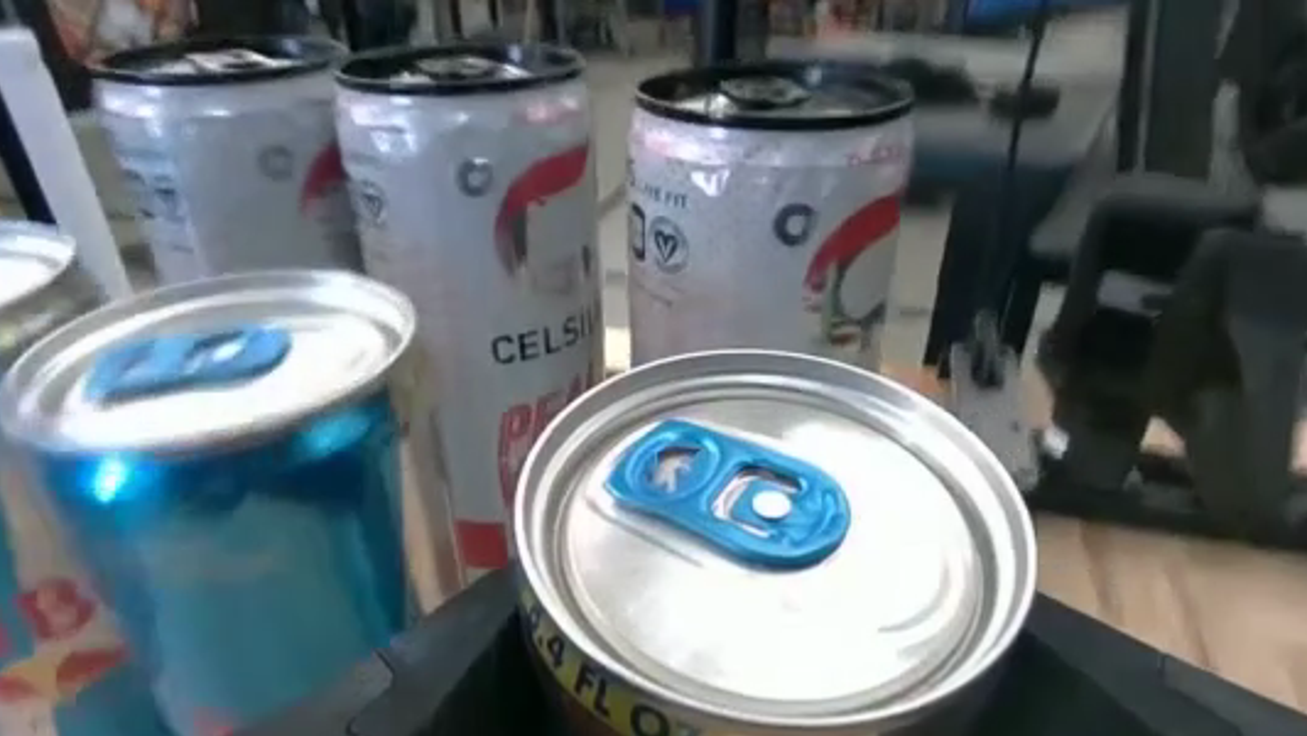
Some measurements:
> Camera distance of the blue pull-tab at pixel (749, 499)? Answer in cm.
about 8.0 cm
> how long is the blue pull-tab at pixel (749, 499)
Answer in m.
about 0.023 m
